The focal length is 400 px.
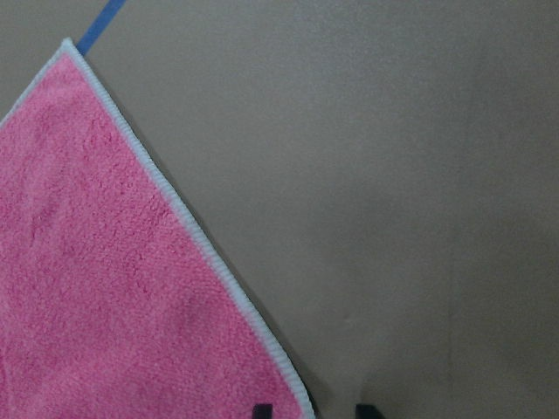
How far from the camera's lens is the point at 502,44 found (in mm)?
148

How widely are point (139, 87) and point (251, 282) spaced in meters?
0.119

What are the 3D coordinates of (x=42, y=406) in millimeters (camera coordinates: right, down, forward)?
(-123, 103, 207)

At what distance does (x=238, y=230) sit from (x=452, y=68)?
109 millimetres

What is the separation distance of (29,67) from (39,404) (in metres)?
0.193

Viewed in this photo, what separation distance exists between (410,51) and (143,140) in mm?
133

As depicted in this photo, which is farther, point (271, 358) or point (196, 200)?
point (196, 200)

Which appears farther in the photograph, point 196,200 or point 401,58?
point 196,200

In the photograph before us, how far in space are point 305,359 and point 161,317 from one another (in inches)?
2.74

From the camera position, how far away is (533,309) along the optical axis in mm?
137

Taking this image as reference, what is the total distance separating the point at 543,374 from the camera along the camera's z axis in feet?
0.440

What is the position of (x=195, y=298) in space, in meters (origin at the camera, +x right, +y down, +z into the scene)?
(-0.038, 0.040, 0.180)

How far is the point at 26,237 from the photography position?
0.747 feet

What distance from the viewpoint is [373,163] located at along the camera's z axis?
16.2 centimetres

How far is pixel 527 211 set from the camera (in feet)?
0.461

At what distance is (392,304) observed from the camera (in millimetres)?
154

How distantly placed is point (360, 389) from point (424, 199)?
3.04 inches

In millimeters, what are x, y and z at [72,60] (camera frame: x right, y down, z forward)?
(-117, -83, 227)

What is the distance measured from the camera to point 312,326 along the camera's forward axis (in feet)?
0.539

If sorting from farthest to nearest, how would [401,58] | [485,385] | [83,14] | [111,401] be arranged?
[83,14]
[111,401]
[401,58]
[485,385]

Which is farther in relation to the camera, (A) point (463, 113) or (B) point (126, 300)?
(B) point (126, 300)

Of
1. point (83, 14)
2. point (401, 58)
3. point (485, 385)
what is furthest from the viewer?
point (83, 14)

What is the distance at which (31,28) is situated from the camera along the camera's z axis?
0.247 m
